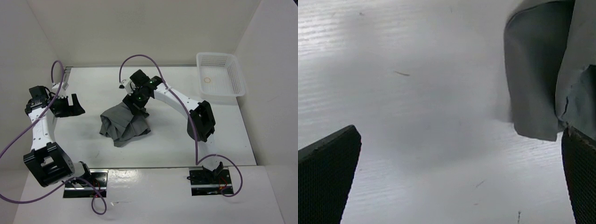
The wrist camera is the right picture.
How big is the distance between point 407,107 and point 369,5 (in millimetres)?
89

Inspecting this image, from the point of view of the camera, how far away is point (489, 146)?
0.329 metres

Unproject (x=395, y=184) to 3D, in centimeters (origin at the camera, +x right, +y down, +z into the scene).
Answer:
(-4.5, 6.3, 31.5)

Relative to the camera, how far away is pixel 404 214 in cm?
32.3

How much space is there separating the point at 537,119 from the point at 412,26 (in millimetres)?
135

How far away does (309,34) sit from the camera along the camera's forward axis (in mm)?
273

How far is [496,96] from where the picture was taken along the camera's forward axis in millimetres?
320

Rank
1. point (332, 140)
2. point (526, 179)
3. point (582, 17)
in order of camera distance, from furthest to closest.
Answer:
point (526, 179) → point (582, 17) → point (332, 140)

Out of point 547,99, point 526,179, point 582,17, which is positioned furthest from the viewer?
point 526,179

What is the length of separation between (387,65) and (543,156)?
0.176 metres

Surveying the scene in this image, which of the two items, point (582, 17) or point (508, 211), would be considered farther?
point (508, 211)

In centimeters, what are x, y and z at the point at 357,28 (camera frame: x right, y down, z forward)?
(-7.1, -6.6, 28.0)

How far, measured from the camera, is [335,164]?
0.126 metres

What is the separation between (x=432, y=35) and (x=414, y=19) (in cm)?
2.1

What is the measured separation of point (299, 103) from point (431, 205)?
14.4 centimetres

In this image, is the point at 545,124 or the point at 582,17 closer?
the point at 582,17

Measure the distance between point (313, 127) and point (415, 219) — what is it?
12.3 centimetres

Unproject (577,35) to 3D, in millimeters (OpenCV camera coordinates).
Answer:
(101, -59, 261)

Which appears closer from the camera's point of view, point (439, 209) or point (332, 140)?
point (332, 140)

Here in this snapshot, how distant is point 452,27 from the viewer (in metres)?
0.297

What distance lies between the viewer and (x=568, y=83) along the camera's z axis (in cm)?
26.6

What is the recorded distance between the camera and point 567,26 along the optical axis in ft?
1.008

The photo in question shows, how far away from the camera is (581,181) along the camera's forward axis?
0.384ft
